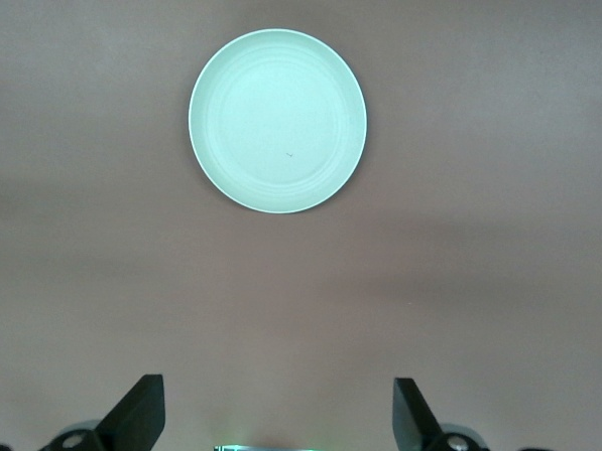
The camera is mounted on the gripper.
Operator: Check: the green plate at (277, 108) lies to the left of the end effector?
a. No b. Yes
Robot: b.
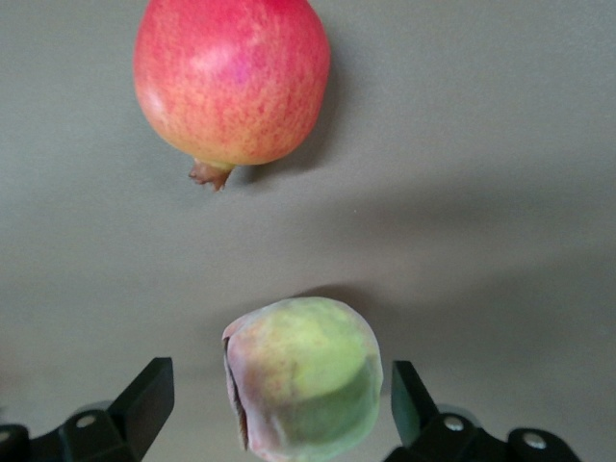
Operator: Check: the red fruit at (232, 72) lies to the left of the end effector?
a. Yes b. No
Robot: a.
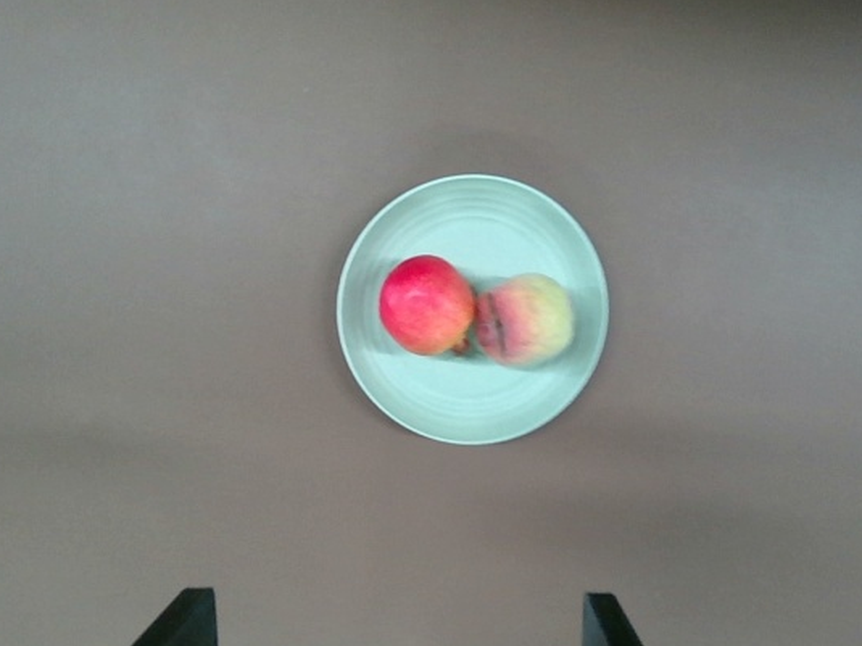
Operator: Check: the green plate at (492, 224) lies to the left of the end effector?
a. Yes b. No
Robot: b.
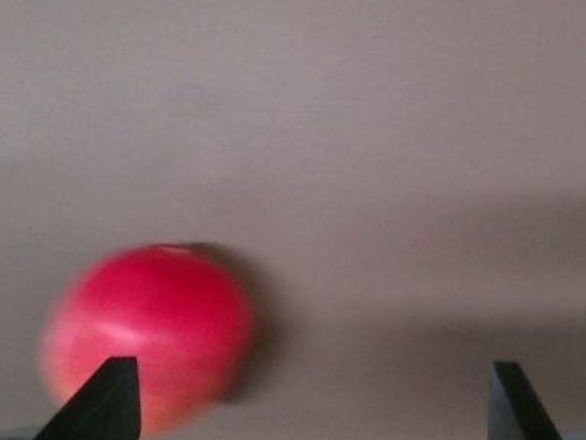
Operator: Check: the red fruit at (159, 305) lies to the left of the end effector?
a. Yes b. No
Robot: a.
